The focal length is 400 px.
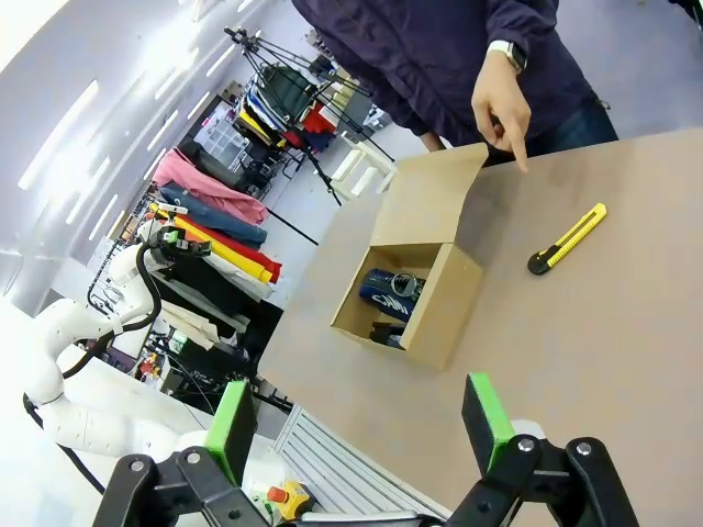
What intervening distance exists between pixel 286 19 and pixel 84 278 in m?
5.33

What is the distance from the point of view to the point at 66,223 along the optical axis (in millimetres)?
4272

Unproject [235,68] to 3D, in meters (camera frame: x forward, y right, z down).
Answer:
(5.976, -2.001, -3.497)

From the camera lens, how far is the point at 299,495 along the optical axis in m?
0.83

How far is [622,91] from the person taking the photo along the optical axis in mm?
1591

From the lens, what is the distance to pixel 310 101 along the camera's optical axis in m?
3.91

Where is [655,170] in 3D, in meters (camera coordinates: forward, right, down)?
(0.435, 0.430, -0.145)

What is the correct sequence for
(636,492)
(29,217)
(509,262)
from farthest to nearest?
(29,217) → (509,262) → (636,492)

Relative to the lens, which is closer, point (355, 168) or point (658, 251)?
point (658, 251)

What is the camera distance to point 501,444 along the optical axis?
9.9 cm

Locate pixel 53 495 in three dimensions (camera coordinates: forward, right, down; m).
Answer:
(1.273, -1.416, 1.054)

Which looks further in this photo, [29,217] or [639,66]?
[29,217]

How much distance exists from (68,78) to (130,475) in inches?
128.46

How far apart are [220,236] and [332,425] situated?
1577 mm

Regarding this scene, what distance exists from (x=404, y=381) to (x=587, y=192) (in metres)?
0.42

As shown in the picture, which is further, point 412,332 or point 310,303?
point 310,303

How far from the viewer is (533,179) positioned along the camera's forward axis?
63.6 centimetres

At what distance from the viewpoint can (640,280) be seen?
1.298 ft

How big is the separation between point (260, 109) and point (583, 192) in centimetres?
476.9

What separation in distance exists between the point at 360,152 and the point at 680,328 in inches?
111.11

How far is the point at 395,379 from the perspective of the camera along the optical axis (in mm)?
664

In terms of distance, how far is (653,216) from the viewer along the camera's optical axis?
41.4 cm

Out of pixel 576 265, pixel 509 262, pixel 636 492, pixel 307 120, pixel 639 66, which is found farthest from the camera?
pixel 307 120
